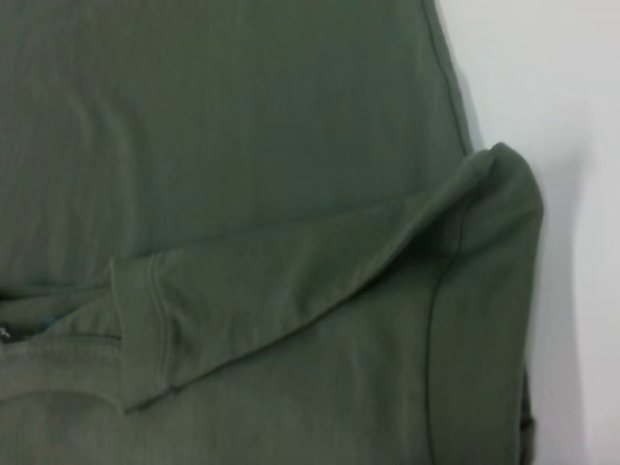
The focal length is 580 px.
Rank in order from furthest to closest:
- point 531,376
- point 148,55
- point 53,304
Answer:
point 148,55 → point 53,304 → point 531,376

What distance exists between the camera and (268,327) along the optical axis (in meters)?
0.264

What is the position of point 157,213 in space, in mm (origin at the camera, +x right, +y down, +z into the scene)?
(-87, -12, 324)

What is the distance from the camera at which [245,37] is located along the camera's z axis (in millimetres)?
347

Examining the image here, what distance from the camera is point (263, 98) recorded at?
32.1 cm

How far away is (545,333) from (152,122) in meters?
0.252

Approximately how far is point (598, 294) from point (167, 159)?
0.233 meters

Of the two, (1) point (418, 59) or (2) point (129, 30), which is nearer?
(1) point (418, 59)

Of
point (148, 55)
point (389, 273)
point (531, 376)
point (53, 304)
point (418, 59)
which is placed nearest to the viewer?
point (531, 376)

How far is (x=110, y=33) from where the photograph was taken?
1.350ft

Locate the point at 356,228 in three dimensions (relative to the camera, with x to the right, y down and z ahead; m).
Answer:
(0.018, -0.003, 0.261)

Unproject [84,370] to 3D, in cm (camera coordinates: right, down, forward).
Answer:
(-11.9, 7.0, 30.5)

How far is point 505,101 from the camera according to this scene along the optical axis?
257 mm

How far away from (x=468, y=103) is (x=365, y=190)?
60mm

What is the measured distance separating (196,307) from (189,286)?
0.51 inches

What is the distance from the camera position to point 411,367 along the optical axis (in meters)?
0.226

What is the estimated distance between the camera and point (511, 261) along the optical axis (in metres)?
0.214

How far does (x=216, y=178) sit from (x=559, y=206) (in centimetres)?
17.1

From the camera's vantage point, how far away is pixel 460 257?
0.734 feet

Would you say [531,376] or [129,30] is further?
[129,30]

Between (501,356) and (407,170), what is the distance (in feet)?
0.300

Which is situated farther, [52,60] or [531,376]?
[52,60]

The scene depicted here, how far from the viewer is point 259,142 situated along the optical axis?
310 millimetres
